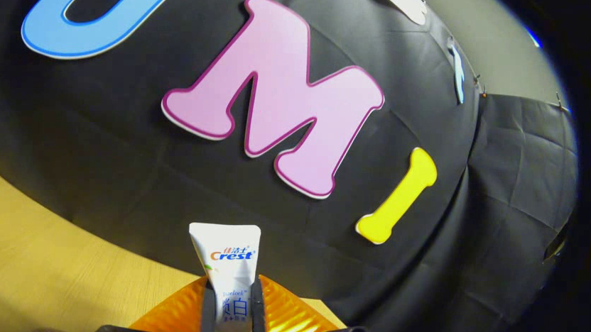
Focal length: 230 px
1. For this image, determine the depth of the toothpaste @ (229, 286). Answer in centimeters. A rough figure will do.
about 11 cm
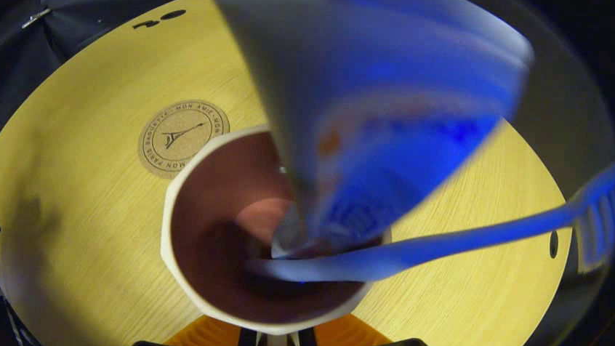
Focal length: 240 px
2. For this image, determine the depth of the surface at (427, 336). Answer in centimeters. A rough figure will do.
about 13 cm
